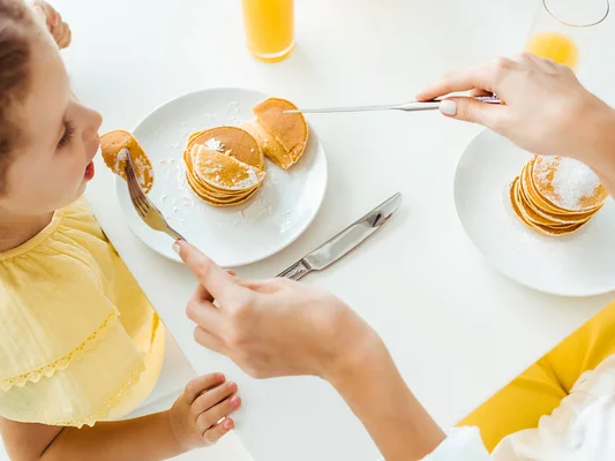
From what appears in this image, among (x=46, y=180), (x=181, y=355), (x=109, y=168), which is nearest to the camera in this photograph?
(x=46, y=180)

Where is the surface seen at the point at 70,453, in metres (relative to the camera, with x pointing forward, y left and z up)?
(0.93, 0.36, -0.34)

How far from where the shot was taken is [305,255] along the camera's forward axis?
87cm

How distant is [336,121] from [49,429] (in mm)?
645

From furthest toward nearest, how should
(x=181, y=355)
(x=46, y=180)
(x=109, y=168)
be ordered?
1. (x=181, y=355)
2. (x=109, y=168)
3. (x=46, y=180)

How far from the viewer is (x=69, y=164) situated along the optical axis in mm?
734

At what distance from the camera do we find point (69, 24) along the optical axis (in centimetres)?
104

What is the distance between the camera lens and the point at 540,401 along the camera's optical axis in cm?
100

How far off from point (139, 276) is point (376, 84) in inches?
19.1

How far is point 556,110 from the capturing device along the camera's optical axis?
76cm

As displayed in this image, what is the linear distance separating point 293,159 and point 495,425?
540 mm

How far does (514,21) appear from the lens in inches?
42.4

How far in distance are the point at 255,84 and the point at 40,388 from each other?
557 mm

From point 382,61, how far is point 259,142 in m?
0.27

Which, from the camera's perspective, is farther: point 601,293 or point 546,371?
point 546,371

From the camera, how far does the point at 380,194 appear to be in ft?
3.01

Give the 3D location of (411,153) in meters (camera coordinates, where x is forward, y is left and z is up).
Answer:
(0.95, -0.16, 0.12)

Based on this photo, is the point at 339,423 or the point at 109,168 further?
the point at 109,168

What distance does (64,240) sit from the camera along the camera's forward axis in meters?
0.87

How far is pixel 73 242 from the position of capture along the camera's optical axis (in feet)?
2.87

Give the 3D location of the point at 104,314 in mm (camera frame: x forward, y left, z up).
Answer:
(830, 273, -113)

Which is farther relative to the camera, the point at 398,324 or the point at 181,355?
the point at 181,355

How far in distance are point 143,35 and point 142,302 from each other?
1.48ft
